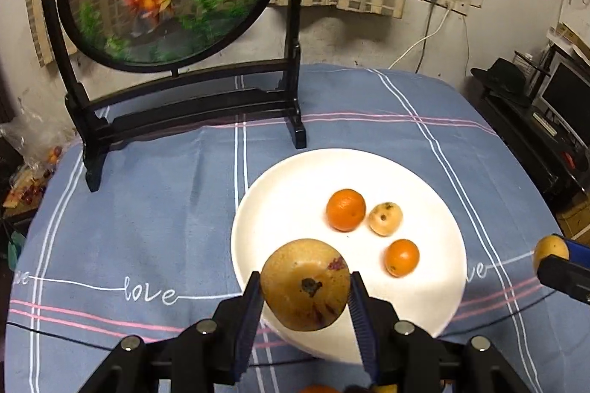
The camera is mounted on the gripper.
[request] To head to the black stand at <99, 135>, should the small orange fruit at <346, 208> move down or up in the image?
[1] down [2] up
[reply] 2
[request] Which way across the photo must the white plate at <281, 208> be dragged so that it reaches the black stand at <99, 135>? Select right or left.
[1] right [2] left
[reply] 2
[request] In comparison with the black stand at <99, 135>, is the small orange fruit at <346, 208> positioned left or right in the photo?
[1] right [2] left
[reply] 1
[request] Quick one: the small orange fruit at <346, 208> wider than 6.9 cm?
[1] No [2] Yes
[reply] 1
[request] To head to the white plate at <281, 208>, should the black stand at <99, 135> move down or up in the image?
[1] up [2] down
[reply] 2
